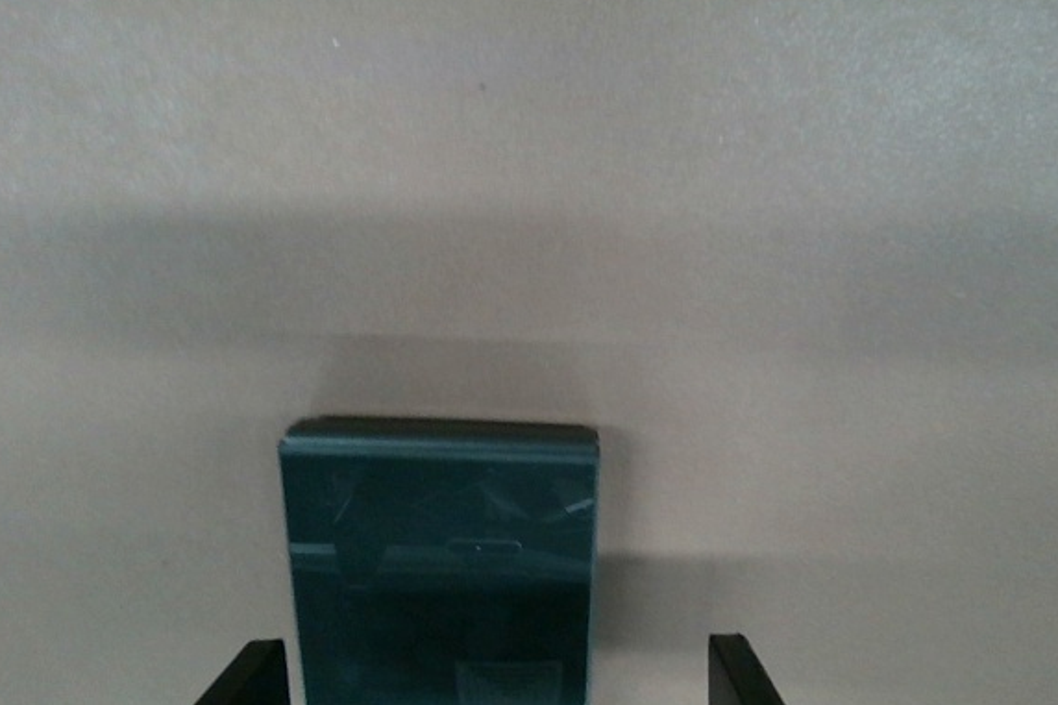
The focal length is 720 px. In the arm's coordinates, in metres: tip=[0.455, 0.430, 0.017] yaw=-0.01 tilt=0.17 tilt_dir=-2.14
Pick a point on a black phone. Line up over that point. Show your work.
Black phone: pixel (441, 570)
Where the gripper would land: (500, 644)
Offset right in the image ≈ -0.013 m
Offset up in the image ≈ 0.019 m
Image right, in the arm's axes = (cos(yaw), sin(yaw)) = (cos(-0.01), sin(-0.01)) = (1.000, -0.010)
Image up, in the arm's axes = (-sin(yaw), cos(yaw)) = (0.010, 1.000)
Move = offset right × image right + offset up × image up = -0.013 × (1.000, -0.010) + 0.019 × (0.010, 1.000) = (-0.013, 0.019) m
New position = tip + move = (0.455, 0.430) + (-0.013, 0.019) = (0.442, 0.449) m
Length of the move = √((-0.013)² + 0.019²) = 0.023 m
Lined up already (within 0.02 m)? 0.023 ≥ 0.02, so no
